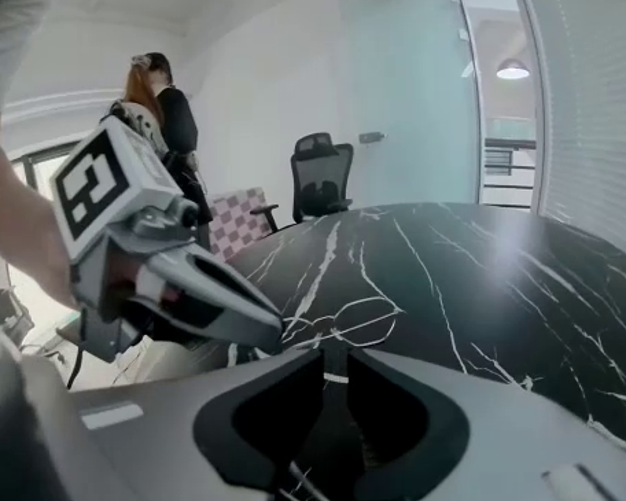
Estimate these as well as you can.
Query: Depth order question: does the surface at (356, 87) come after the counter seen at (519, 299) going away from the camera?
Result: yes
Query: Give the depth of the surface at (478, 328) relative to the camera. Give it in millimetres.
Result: 152 mm
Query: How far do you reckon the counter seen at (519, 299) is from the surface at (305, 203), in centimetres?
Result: 154.0 cm
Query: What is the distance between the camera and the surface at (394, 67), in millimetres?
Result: 1168 mm
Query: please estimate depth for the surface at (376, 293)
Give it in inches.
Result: 9.5 in
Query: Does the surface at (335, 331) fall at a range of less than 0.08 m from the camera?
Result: no
